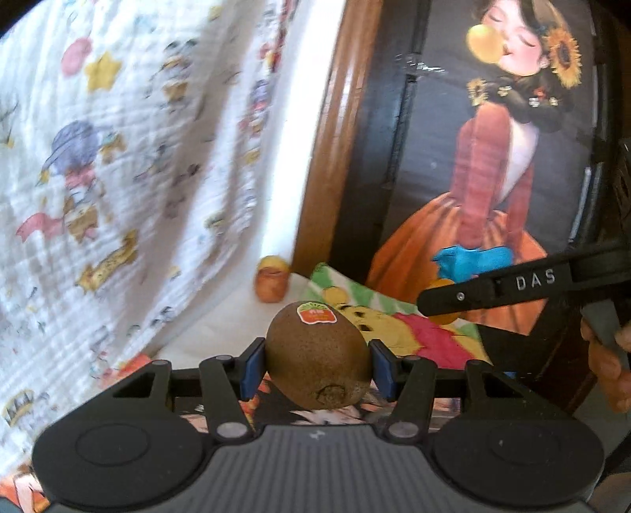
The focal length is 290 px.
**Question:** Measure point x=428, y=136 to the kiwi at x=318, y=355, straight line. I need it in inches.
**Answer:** About 28.5 in.

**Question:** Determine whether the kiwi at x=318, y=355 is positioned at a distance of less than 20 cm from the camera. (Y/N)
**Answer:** Y.

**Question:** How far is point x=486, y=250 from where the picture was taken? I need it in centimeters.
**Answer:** About 72.3 cm.

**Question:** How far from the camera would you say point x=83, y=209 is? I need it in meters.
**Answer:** Looks like 0.150 m.

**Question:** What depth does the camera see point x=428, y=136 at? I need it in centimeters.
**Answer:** The depth is 66.1 cm.

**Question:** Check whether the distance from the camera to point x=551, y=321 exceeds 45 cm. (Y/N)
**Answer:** Y.

